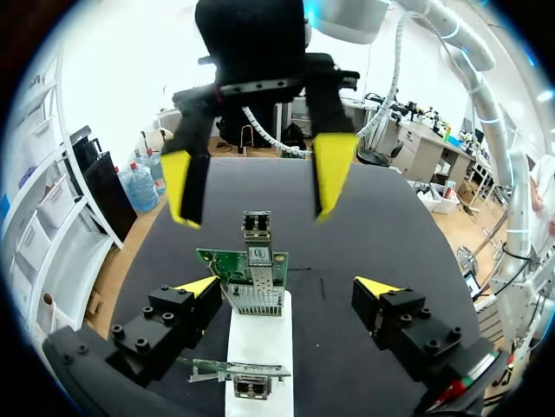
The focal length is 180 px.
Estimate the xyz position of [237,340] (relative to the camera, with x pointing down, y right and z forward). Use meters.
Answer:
(0.159, -0.061, 0.182)

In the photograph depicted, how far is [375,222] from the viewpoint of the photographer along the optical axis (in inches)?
14.15

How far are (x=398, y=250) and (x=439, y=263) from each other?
4.46 inches

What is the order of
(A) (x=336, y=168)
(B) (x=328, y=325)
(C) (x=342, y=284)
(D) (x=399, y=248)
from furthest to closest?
(D) (x=399, y=248) → (C) (x=342, y=284) → (B) (x=328, y=325) → (A) (x=336, y=168)

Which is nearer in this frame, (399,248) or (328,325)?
(328,325)

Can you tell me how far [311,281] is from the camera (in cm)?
26.0

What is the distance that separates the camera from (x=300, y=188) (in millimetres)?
436

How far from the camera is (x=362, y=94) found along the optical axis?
2.162m

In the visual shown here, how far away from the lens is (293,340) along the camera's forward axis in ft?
0.634

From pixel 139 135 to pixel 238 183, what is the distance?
2.262 m

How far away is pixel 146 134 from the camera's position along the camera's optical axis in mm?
1453

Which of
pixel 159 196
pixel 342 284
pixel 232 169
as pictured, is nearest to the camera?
pixel 342 284

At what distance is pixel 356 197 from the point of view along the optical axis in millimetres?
422

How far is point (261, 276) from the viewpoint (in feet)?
0.436

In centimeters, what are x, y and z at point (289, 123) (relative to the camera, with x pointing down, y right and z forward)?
(-114.6, 4.0, 217.1)

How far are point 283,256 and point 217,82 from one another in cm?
13.3

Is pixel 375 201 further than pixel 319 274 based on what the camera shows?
Yes

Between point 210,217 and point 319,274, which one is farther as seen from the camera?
point 210,217

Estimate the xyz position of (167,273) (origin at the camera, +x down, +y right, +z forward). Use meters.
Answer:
(0.102, -0.199, 0.248)

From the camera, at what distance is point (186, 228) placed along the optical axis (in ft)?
1.067

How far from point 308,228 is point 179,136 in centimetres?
28.0

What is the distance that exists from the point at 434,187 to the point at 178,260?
234.7 centimetres

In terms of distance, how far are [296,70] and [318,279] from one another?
26.2 centimetres
